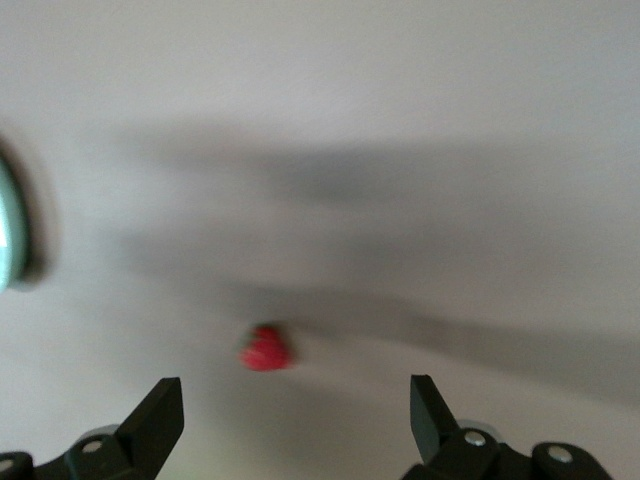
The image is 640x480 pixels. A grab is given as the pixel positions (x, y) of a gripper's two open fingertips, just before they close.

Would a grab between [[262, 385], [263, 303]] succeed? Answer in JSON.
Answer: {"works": true}

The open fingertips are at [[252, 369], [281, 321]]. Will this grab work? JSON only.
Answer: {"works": true}

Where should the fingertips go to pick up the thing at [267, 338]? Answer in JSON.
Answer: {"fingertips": [[234, 333], [302, 366]]}

